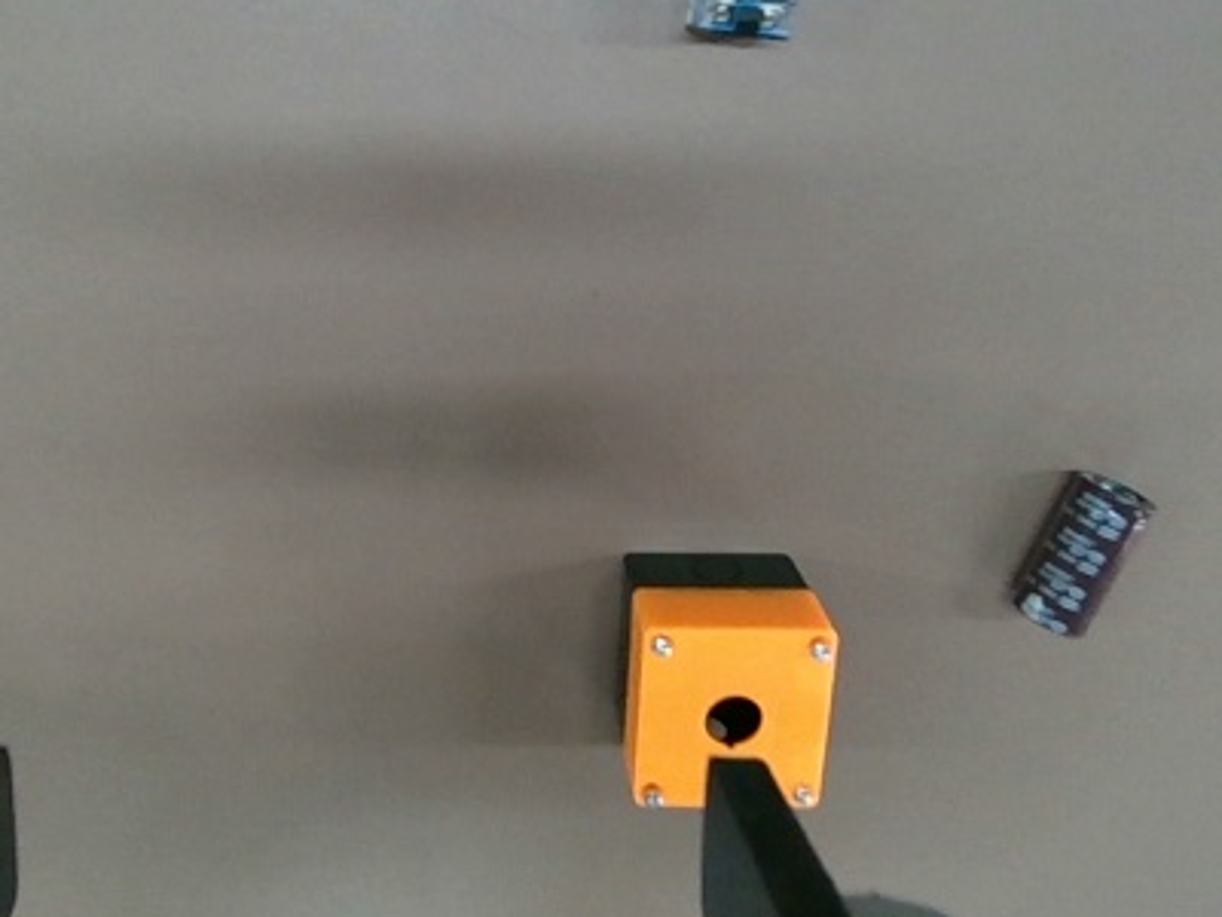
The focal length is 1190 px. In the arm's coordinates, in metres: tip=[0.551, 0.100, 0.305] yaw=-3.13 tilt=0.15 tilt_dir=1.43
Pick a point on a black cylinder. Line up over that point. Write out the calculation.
Black cylinder: pixel (1079, 545)
Where the gripper would land: (429, 301)
Error right in the image ≈ 0.256 m
Error up in the image ≈ -0.097 m
Image right, in the arm's axes = (cos(yaw), sin(yaw)) = (cos(-3.13), sin(-3.13)) = (-1.000, -0.012)
Image up, in the arm's axes = (-sin(yaw), cos(yaw)) = (0.012, -1.000)
Move = error right × image right + error up × image up = 0.256 × (-1.000, -0.012) + (-0.097) × (0.012, -1.000) = (-0.257, 0.094) m
Goal = tip + move = (0.551, 0.100) + (-0.257, 0.094) = (0.294, 0.194) m
Length of the move = √((-0.257)² + 0.094²) = 0.274 m
Lined up before the move (within 0.02 m)? 0.274 ≥ 0.02, so no
